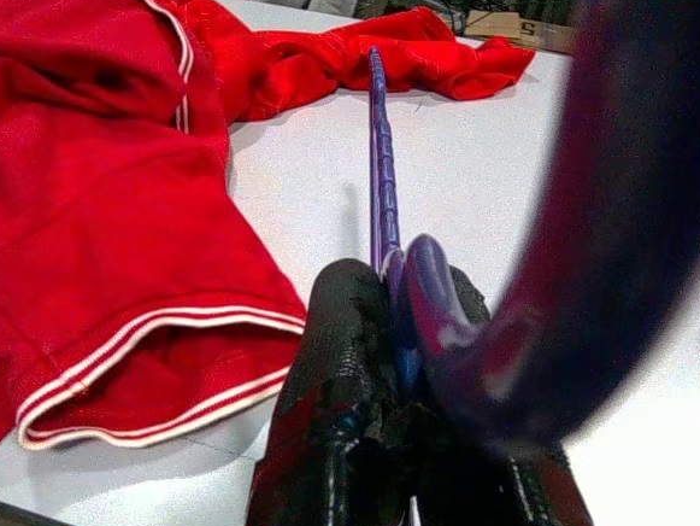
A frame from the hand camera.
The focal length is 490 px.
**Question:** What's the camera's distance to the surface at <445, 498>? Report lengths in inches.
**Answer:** 2.4 inches

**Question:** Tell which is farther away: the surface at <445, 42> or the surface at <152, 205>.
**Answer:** the surface at <445, 42>

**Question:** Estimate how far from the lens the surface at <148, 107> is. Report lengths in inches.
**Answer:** 11.2 inches

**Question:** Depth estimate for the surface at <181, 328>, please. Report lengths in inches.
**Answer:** 8.2 inches

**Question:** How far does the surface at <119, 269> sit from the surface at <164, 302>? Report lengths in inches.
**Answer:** 1.0 inches

